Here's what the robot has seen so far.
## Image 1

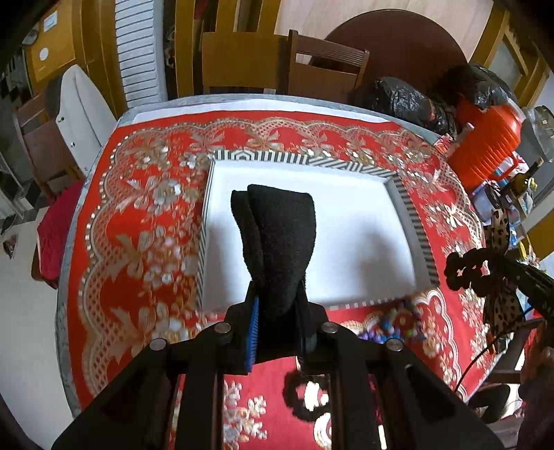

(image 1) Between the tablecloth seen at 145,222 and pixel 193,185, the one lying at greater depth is pixel 193,185.
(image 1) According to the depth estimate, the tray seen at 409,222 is 12.7 in from the camera.
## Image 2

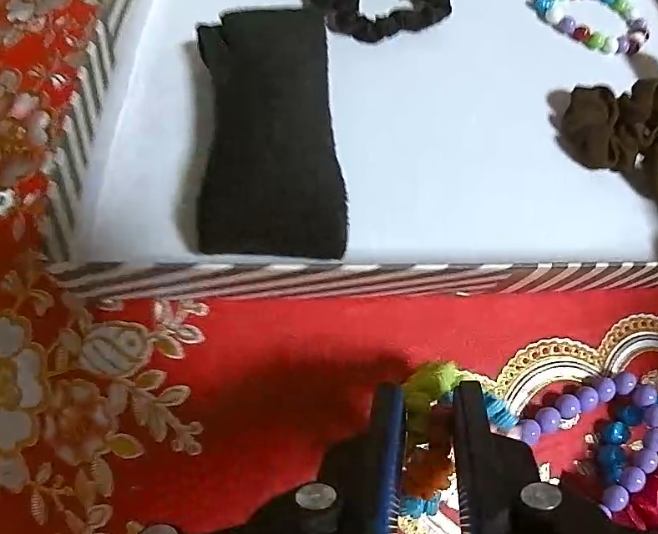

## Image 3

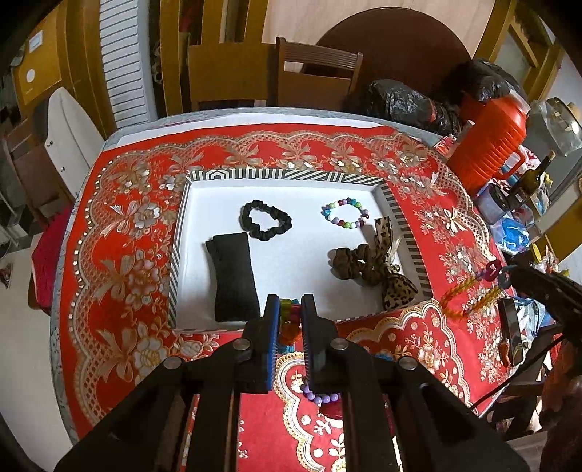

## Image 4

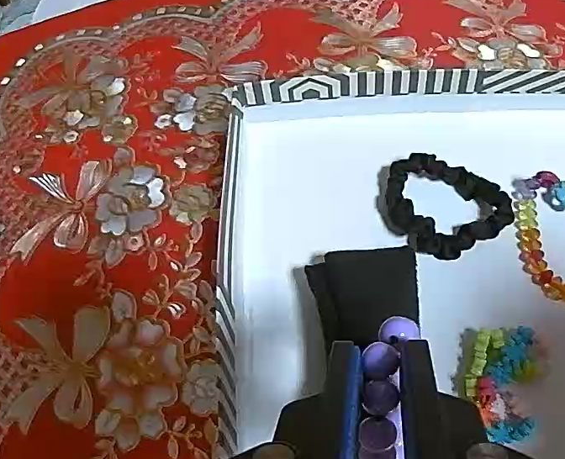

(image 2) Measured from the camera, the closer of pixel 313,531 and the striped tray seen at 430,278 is pixel 313,531.
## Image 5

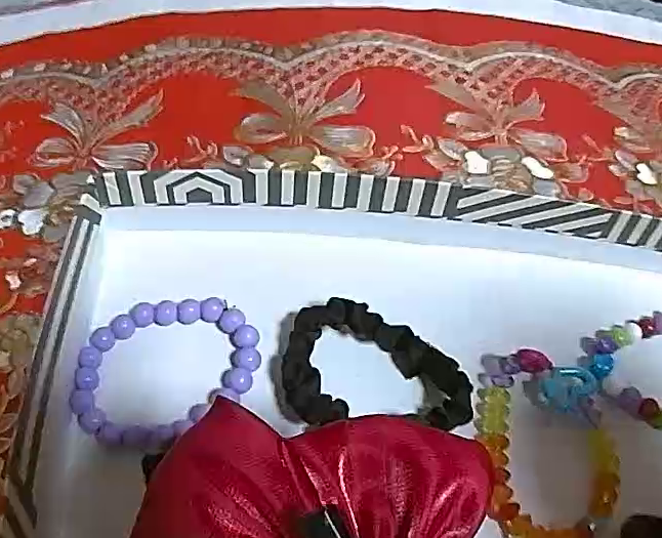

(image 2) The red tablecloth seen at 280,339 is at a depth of 6.8 in.
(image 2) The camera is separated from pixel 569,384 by 6.9 in.
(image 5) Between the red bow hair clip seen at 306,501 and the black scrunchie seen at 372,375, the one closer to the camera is the red bow hair clip.
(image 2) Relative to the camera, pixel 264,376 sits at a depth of 6.7 in.
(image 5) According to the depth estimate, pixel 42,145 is 12.2 in from the camera.
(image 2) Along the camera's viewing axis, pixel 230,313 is 6.9 in out.
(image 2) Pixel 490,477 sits 3.2 in from the camera.
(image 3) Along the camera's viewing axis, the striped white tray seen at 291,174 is 13.4 in out.
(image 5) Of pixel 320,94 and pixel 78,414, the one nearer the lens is pixel 78,414.
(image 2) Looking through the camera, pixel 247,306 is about 7.0 in away.
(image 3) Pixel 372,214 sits 14.4 in from the camera.
